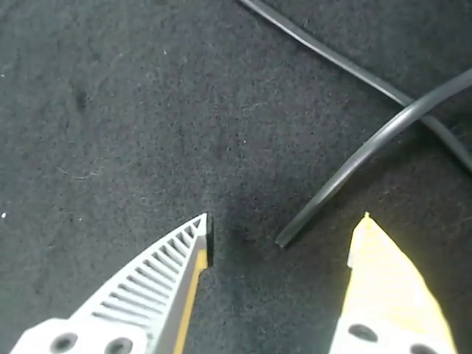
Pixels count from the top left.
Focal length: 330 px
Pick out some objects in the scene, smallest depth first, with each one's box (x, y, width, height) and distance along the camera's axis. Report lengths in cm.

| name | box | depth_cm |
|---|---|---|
| black cable | [239, 0, 233, 174] | 11.4 |
| black cable | [275, 69, 197, 178] | 11.7 |

